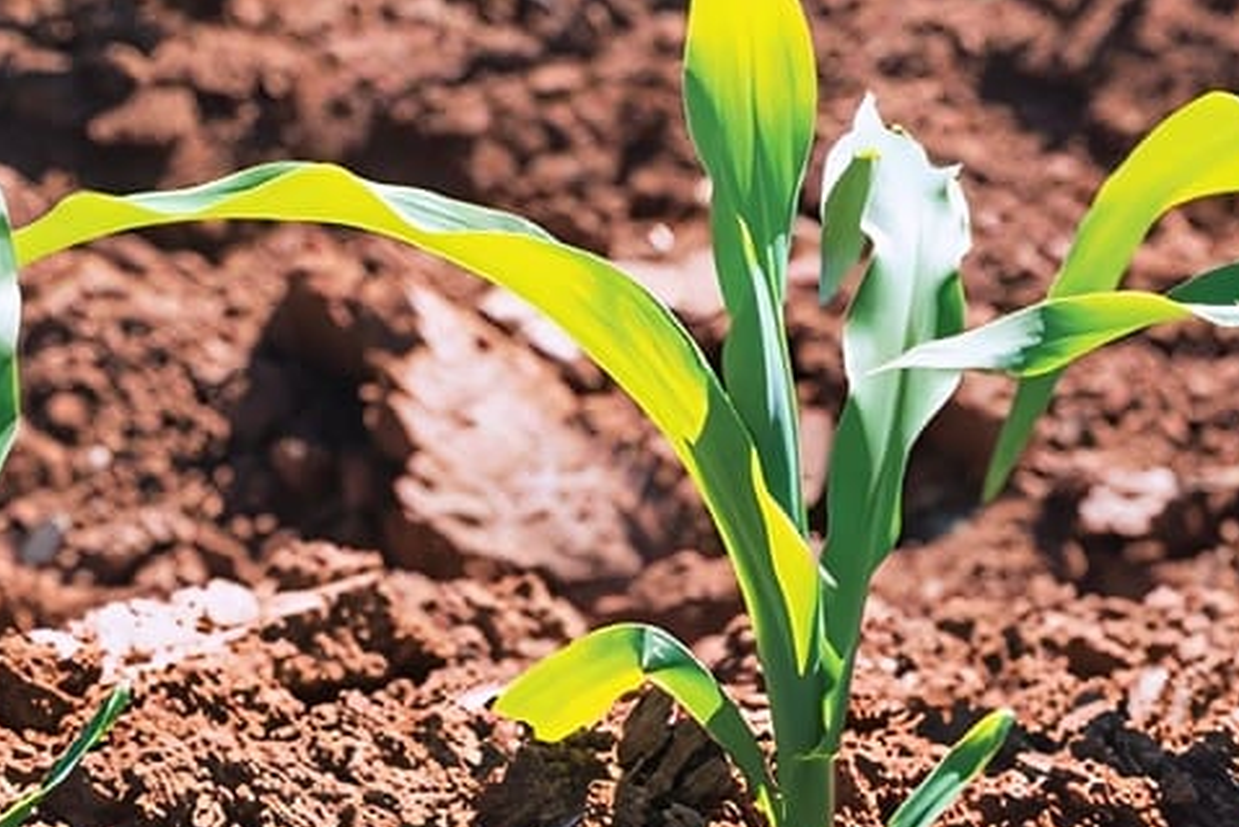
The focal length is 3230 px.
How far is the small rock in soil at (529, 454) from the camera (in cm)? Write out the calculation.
Edges: (379, 393), (648, 557)
True size: about 22.1 cm
Size in the image = sqrt((648 - 379)^2 + (557 - 393)^2) = 315 px
Depth = focal length * true size / size in the image = 3230 * 22.1 / 315 = 226.6 cm
